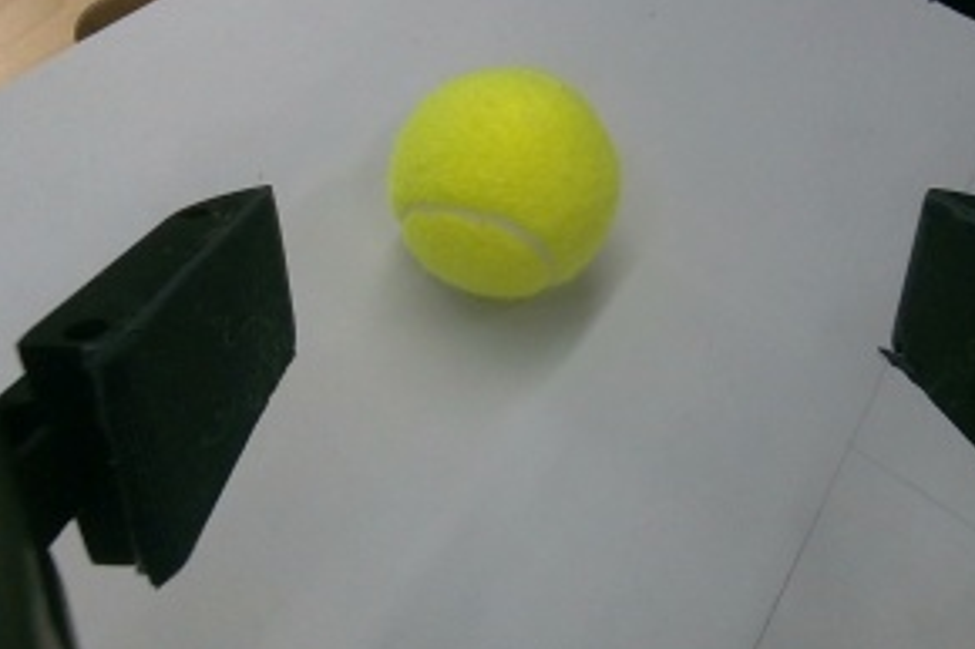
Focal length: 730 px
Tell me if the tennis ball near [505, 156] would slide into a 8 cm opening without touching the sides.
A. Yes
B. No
A
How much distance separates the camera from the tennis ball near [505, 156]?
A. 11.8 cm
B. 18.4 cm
B
